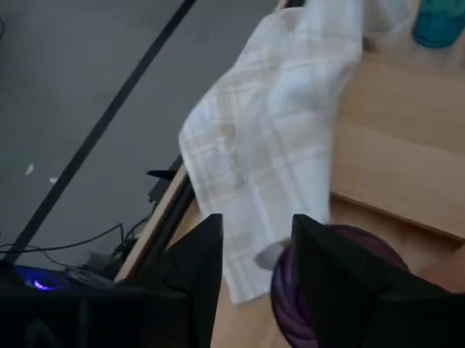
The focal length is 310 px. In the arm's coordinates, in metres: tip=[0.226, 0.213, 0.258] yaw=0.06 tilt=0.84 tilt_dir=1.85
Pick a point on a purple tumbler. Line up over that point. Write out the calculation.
Purple tumbler: pixel (285, 298)
Spot straight below the gripper: (290, 277)
Offset right in the picture ~ -0.005 m
Offset up in the picture ~ -0.012 m
Picture right, in the arm's axes = (cos(yaw), sin(yaw)) = (cos(0.06), sin(0.06)) = (0.998, 0.060)
Picture up, in the arm's axes = (-sin(yaw), cos(yaw)) = (-0.060, 0.998)
Move = offset right * picture right + offset up * picture up = -0.005 * (0.998, 0.060) + (-0.012) * (-0.060, 0.998) = (-0.004, -0.012) m
Goal = tip + move = (0.226, 0.213) + (-0.004, -0.012) = (0.222, 0.201) m
Distance to move = sqrt((-0.004)**2 + (-0.012)**2) = 0.013 m
Already lined up (within 0.02 m)? 0.013 < 0.02, so yes
